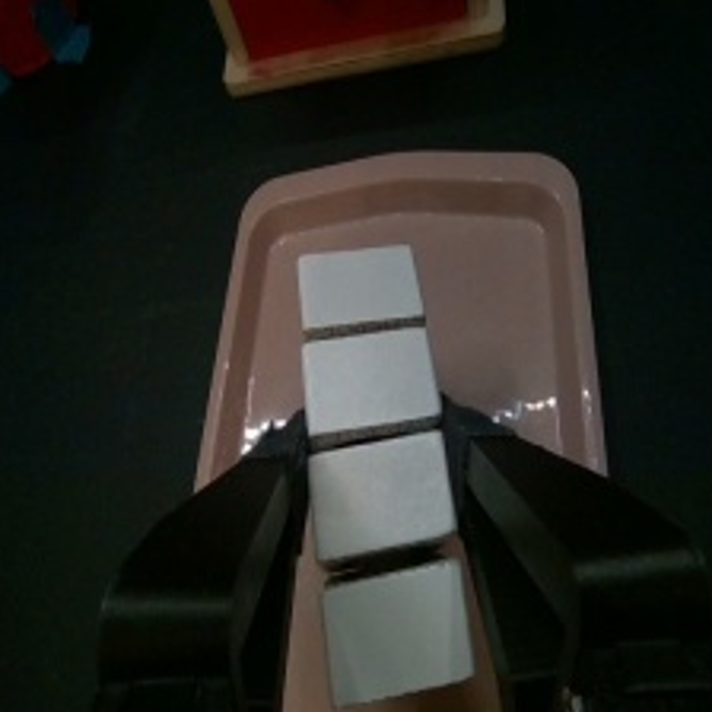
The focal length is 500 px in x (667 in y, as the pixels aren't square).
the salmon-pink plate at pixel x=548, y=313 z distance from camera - 0.200 metres
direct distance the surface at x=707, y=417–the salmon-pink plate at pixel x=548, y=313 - 0.061 metres
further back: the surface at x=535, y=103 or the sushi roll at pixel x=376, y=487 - the surface at x=535, y=103
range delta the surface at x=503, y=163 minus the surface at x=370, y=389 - 0.083 metres
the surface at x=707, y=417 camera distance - 0.176 metres
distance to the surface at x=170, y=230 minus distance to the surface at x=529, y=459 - 0.148 metres
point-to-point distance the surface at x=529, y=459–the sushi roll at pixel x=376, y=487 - 0.037 metres
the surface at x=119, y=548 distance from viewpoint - 0.200 metres
